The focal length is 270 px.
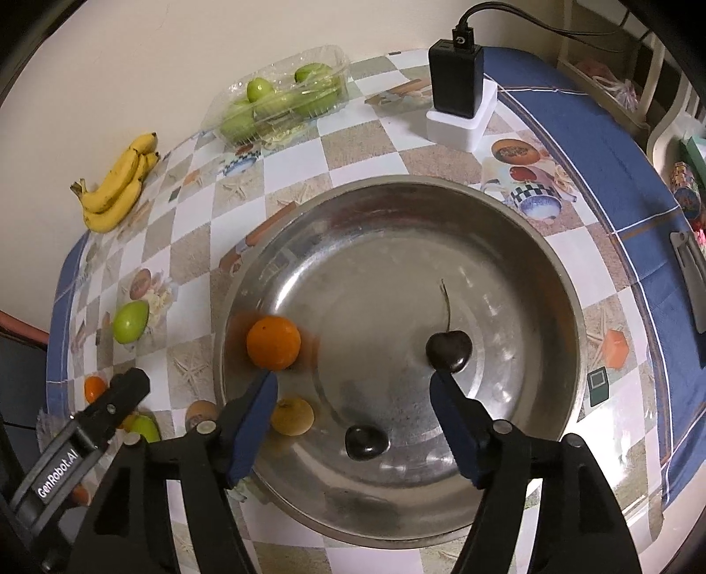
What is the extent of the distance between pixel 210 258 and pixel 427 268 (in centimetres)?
19.4

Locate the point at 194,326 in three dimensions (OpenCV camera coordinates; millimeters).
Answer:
(-142, 20, 215)

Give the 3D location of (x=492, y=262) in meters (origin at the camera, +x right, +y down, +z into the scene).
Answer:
(0.094, -0.028, 0.162)

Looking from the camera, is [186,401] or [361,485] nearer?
[361,485]

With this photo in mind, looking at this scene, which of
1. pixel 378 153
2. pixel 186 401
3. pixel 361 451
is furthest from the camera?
pixel 378 153

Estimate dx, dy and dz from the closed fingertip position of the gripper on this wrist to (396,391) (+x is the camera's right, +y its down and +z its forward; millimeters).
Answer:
(27, 18, 32)

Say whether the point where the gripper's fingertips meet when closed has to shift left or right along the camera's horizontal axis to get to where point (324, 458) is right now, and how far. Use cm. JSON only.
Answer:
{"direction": "left", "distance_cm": 1.9}

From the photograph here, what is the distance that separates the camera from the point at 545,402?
0.401 ft

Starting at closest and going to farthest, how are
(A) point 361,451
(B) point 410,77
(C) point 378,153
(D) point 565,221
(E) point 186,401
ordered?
(A) point 361,451 → (D) point 565,221 → (E) point 186,401 → (C) point 378,153 → (B) point 410,77

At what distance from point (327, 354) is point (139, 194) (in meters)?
0.443

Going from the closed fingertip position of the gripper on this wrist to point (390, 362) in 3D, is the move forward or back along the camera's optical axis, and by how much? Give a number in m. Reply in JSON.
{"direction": "forward", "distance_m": 0.038}

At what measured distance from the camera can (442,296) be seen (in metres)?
0.170

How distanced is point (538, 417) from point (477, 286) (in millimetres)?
94

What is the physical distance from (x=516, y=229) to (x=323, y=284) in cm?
13.6

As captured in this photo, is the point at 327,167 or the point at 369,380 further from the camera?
the point at 327,167

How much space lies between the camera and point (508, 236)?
147 millimetres

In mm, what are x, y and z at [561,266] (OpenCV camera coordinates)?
(124, -22, 124)

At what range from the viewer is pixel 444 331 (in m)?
0.164

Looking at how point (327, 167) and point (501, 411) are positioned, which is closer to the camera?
point (501, 411)

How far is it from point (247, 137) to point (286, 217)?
0.185 meters

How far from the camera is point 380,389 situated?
0.164 metres

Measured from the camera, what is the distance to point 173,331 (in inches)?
8.72

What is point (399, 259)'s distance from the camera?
0.183 metres

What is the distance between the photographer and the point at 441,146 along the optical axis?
0.684 ft

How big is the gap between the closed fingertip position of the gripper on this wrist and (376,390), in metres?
0.041

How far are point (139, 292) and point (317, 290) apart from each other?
243 mm

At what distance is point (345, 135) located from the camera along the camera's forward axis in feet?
0.781
